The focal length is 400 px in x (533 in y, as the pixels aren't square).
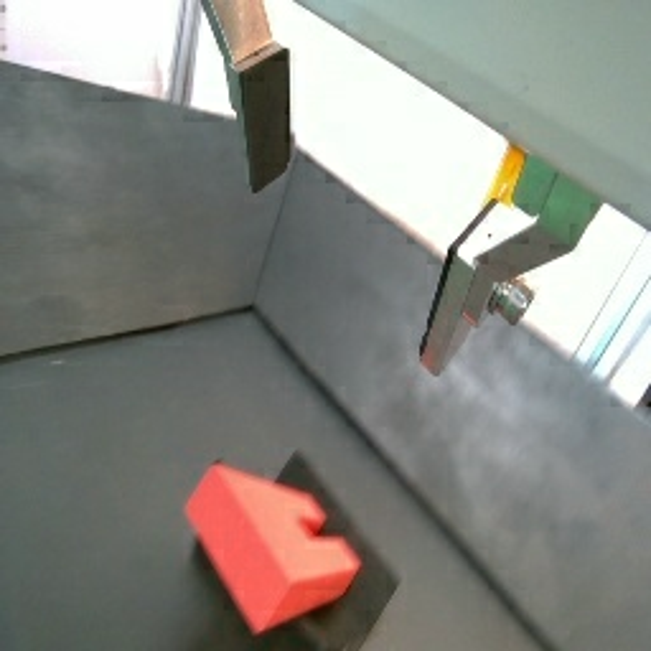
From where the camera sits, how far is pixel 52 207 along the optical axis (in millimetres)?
384

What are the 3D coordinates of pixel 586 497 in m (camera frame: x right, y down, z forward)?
(0.268, 0.127, 0.394)

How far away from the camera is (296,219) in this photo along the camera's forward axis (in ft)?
1.957

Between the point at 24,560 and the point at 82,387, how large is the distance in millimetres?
134

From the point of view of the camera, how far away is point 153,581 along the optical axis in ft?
0.911

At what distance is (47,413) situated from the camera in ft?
1.098

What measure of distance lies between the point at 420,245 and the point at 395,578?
33.8 cm

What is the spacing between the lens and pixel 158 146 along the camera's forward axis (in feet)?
1.550

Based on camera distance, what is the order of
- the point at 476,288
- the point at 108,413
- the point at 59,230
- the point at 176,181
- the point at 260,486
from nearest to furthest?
the point at 476,288
the point at 260,486
the point at 108,413
the point at 59,230
the point at 176,181

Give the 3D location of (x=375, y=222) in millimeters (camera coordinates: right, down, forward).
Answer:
(82, -113, 569)

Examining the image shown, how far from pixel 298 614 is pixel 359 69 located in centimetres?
66.0

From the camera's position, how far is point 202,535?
203mm

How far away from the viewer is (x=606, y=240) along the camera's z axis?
0.487 m

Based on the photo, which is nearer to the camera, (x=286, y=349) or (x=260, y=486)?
(x=260, y=486)

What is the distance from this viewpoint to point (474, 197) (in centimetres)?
56.8

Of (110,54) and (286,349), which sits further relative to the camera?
(110,54)

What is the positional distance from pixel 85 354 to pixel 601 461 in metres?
0.529

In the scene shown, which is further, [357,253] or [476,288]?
[357,253]

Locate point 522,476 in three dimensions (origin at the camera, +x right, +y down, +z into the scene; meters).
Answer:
(0.214, 0.116, 0.413)

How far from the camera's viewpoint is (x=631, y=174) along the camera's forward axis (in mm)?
57

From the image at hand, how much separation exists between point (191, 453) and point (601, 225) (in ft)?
1.695

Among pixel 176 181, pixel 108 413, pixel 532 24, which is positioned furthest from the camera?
pixel 176 181
